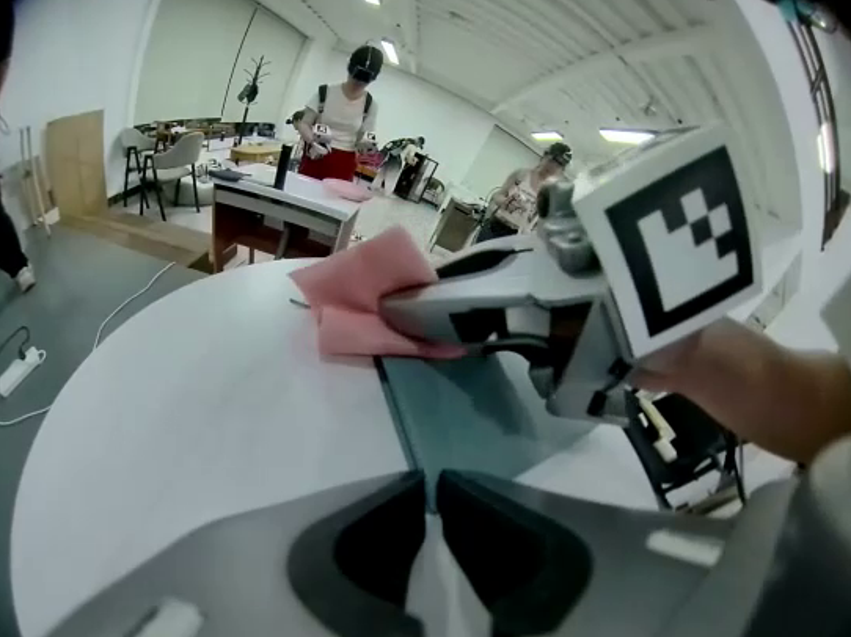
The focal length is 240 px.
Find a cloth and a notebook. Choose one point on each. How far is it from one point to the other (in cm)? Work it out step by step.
Cloth: at (363, 291), depth: about 14.8 cm
Notebook: at (463, 410), depth: about 14.3 cm
Offset in the image plane: about 9.9 cm
Depth offset = 14.8 - 14.3 = 0.5 cm
Straight-line distance = sqrt(offset in the image plane^2 + depth offset^2) = sqrt(9.9^2 + 0.5^2) = 9.9 cm
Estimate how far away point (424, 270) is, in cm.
13.8
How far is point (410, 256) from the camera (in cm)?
13.4
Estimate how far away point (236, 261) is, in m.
1.417
